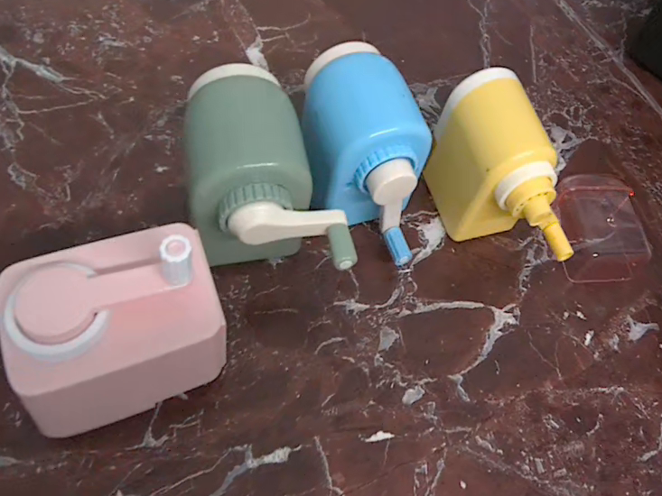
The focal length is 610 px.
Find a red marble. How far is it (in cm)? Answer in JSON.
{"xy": [421, 472], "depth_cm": 30.3}
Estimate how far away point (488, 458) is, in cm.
31.5
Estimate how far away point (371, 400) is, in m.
0.315
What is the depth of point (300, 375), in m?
0.312
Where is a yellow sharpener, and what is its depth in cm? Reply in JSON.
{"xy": [493, 160], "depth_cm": 32.8}
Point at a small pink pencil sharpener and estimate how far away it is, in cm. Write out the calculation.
Pixel: (107, 310)
Edges: (85, 245), (135, 413)
Size in the image = √((135 - 85)² + (413 - 245)²) = 175 px
Real size ≈ 7.2 cm
Depth = focal length · real size / size in the image = 610 · 7.2 / 175 = 25.1 cm
